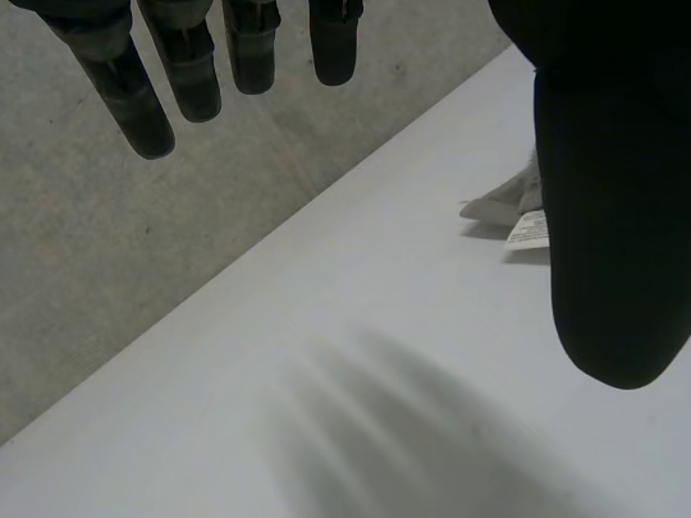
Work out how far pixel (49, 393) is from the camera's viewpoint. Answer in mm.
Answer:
Roughly 622 mm.
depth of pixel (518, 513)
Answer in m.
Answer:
It's 0.168 m away.
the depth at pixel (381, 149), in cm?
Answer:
That's 73.8 cm.
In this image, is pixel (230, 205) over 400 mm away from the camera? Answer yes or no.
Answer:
yes
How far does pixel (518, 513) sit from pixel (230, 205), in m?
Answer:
Around 0.575 m.
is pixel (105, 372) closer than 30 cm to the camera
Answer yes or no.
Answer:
no
